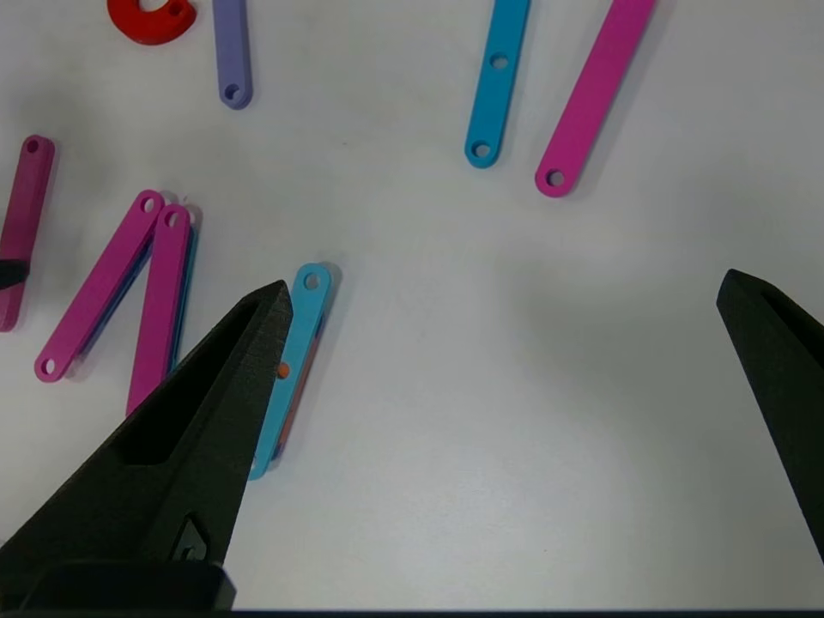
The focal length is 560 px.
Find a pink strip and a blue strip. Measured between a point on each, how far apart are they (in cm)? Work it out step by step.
Pink strip: pixel (124, 247), depth: about 32.7 cm
Blue strip: pixel (510, 33), depth: about 30.0 cm
Offset across the image: about 25.1 cm
Depth offset = 32.7 - 30.0 = 2.7 cm
Straight-line distance = sqrt(offset across the image^2 + depth offset^2) = sqrt(25.1^2 + 2.7^2) = 25.2 cm
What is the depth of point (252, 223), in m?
0.324
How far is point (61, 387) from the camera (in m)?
0.336
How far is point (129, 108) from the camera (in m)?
0.354
